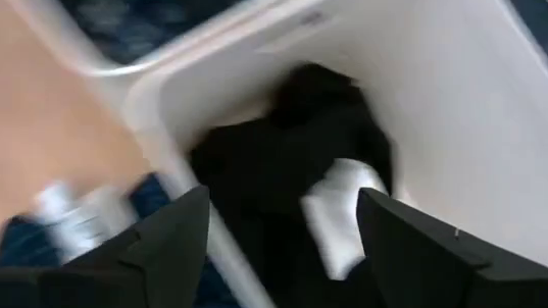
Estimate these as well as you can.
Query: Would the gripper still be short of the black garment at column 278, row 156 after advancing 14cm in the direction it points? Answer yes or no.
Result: yes
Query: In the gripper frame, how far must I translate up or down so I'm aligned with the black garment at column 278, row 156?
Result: down by 6.3cm
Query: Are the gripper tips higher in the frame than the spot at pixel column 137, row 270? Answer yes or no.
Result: yes
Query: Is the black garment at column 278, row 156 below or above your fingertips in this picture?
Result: above
